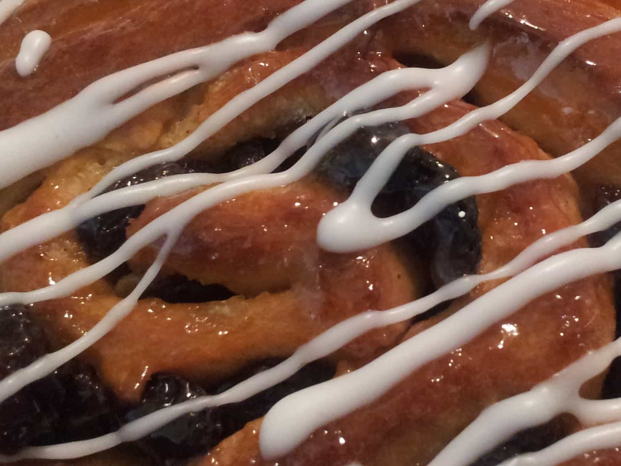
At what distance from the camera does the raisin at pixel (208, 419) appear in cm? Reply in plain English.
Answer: Depth: 12.8cm.
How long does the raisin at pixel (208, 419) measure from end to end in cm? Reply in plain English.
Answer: I'd say 1.7cm.
